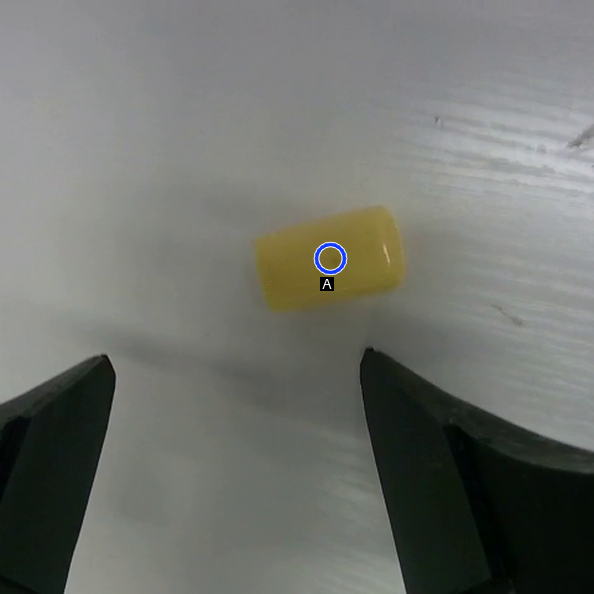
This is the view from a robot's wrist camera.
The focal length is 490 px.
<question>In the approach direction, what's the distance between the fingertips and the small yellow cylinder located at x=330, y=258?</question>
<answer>around 14 mm</answer>
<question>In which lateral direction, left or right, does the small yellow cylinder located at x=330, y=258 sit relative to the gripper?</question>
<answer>right</answer>
